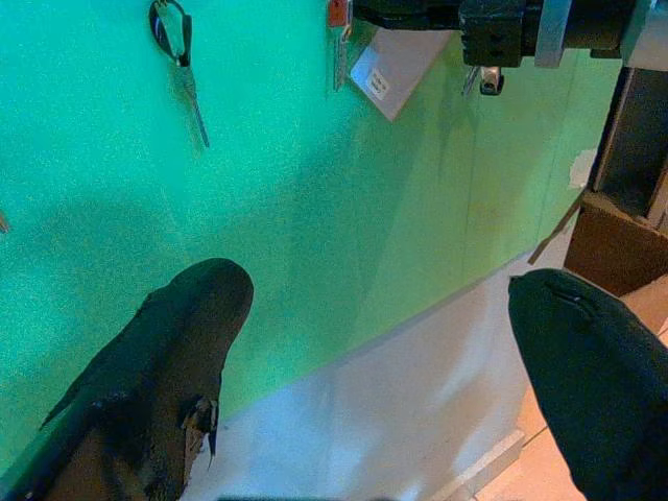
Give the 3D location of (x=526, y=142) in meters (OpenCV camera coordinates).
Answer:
(0.169, -0.095, 0.378)

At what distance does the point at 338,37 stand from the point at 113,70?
0.386 feet

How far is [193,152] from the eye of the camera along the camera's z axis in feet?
0.75

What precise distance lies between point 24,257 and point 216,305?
186 mm

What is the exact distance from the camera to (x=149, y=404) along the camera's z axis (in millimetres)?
61

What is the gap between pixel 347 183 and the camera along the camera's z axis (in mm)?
295

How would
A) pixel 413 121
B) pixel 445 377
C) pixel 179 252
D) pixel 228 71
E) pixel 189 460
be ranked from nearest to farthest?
pixel 189 460 < pixel 228 71 < pixel 179 252 < pixel 413 121 < pixel 445 377

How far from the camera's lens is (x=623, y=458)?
0.212ft

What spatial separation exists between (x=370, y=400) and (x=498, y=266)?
206 mm

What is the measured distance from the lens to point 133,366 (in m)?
0.06

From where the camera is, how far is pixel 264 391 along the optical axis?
0.37 m

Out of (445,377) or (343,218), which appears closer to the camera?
(343,218)

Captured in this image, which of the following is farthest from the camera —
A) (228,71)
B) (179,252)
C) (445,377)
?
(445,377)

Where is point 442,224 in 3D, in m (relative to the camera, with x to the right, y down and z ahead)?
(0.092, -0.022, 0.374)

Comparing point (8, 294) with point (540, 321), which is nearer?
point (540, 321)

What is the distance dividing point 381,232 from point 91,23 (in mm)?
226

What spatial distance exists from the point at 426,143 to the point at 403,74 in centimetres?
5.9

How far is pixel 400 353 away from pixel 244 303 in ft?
1.25

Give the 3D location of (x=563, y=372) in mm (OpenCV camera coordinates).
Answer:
(42, 23, 79)

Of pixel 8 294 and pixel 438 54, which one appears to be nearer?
pixel 8 294

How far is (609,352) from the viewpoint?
69mm

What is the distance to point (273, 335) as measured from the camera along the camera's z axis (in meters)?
0.34

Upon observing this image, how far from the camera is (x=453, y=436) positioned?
2.388ft
